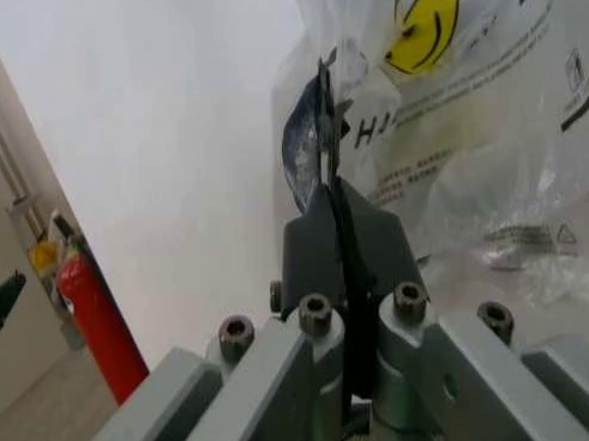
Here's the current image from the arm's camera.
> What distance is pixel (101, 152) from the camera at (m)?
0.781 m
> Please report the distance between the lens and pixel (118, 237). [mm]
850 mm
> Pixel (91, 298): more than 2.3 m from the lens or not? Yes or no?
no
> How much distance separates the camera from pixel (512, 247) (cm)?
46.6 cm
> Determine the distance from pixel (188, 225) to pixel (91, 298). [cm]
37.6 cm
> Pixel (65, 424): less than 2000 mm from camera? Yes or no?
yes
